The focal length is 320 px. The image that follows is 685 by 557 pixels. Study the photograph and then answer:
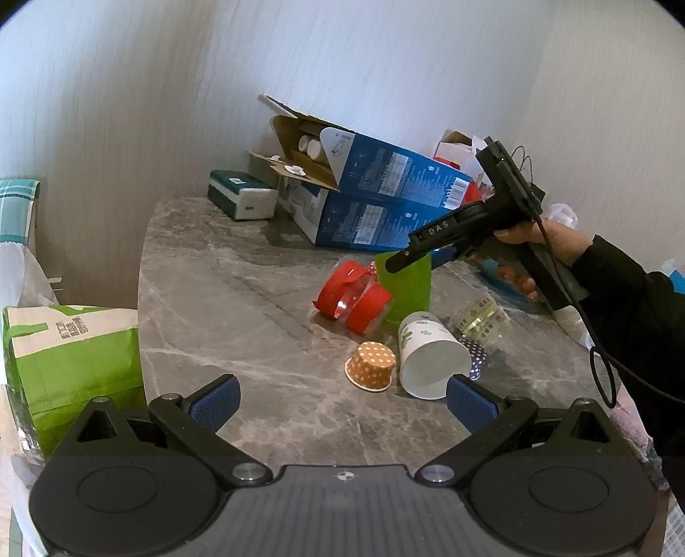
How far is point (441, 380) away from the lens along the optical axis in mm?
297

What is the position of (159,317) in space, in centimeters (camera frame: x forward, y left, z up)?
(28.7, 18.6, -1.5)

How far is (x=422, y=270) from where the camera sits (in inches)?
13.65

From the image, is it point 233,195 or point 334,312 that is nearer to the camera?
point 334,312

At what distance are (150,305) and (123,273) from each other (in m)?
0.444

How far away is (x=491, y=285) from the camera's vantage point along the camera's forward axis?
0.663m

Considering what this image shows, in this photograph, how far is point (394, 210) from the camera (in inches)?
22.22

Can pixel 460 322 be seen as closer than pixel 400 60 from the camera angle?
Yes

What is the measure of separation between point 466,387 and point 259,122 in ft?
2.186

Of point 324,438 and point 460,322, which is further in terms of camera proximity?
point 460,322

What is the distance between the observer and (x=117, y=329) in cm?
34.4

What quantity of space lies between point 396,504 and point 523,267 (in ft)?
1.061

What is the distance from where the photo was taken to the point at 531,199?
264 mm

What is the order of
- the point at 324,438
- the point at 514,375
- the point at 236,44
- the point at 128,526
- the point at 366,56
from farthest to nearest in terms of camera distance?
the point at 366,56, the point at 236,44, the point at 514,375, the point at 324,438, the point at 128,526

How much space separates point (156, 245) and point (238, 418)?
1.008 feet

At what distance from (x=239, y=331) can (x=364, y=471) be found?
0.274m

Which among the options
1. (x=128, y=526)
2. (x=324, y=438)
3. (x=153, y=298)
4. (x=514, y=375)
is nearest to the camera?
(x=128, y=526)

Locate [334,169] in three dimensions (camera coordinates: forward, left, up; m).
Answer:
(0.463, 0.014, 0.205)

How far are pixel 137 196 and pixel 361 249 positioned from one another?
1.589 ft

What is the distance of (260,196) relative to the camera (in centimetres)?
54.9

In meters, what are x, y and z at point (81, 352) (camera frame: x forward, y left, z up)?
(0.281, 0.309, -0.059)

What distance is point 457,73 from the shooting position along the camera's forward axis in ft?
2.326

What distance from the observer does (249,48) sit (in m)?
0.473
